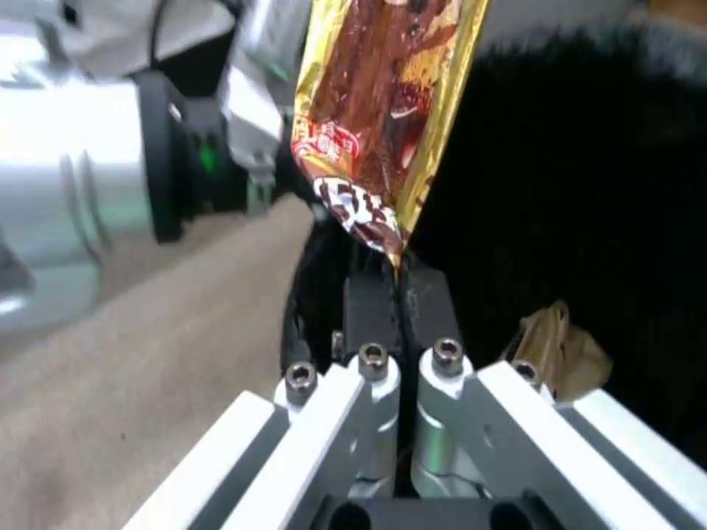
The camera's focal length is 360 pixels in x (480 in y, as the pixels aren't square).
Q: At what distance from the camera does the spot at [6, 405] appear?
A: 61.5 centimeters
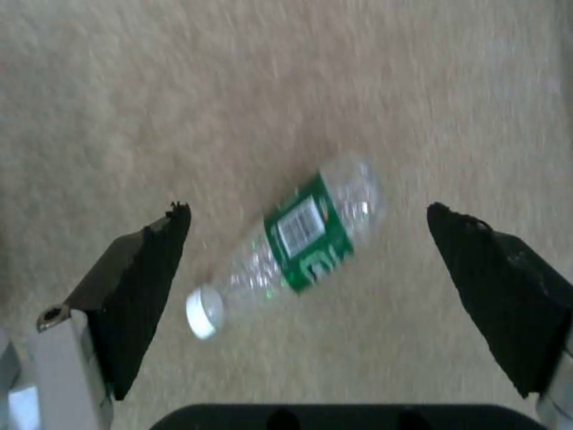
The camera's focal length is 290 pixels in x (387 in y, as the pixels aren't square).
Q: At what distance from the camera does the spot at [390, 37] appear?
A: 26.5 centimeters
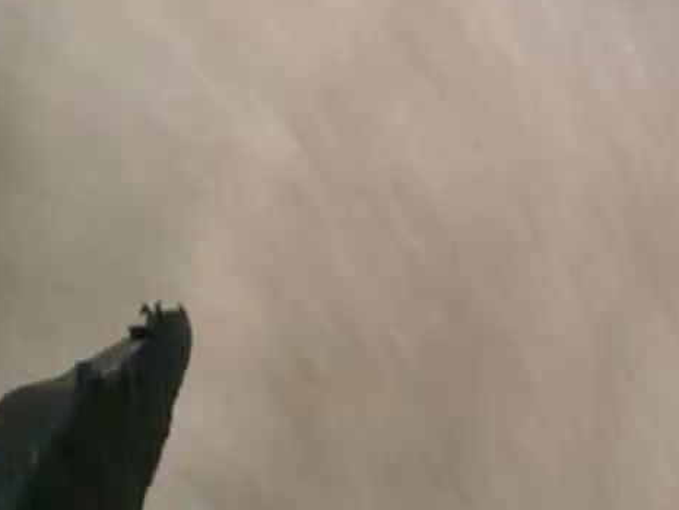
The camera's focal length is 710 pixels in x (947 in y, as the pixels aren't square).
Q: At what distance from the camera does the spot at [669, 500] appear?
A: 33.1 centimeters
